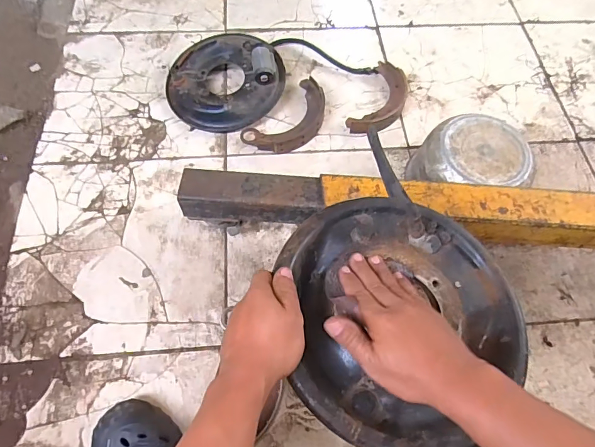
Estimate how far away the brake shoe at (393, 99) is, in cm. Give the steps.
Edges: (392, 64), (353, 133)
Actual size across the view: about 18.5 cm
Apparent size = sqrt((392 - 353)^2 + (133 - 64)^2) = 79 px
Focal length: about 410 px
Depth = focal length * actual size / apparent size = 410 * 18.5 / 79 = 96.0 cm
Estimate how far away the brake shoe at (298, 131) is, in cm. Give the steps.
Edges: (244, 143), (317, 82)
Actual size across the view: about 21.5 cm
Apparent size = sqrt((317 - 244)^2 + (143 - 82)^2) = 95 px
Depth = focal length * actual size / apparent size = 410 * 21.5 / 95 = 92.8 cm
